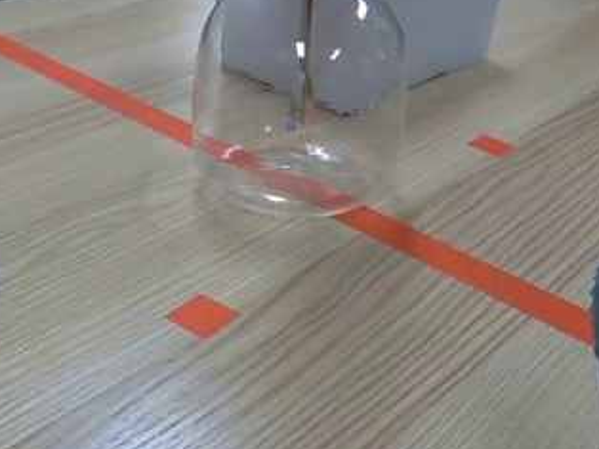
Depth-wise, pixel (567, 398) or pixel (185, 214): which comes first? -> pixel (567, 398)
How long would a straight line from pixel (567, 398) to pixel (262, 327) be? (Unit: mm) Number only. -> 105
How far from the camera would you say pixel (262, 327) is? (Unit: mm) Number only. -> 270
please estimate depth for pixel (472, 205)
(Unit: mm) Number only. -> 360
